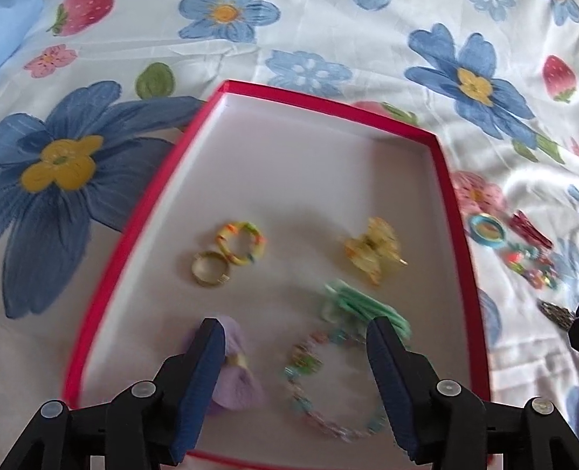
[INFO] purple bow position in the image: (236, 378)
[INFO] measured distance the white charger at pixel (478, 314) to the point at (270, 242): not in frame
